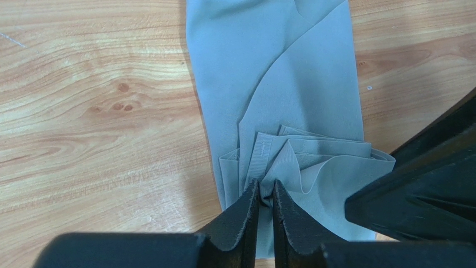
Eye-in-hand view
whats the distance gripper tips -> the grey underwear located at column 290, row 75
It measures 7 centimeters.
